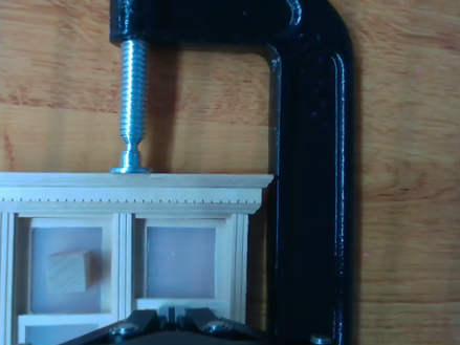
- Do you know how wide the small wooden cube is?
- Around 0.020 m
- Depth reading at the C-clamp?
- Around 0.264 m
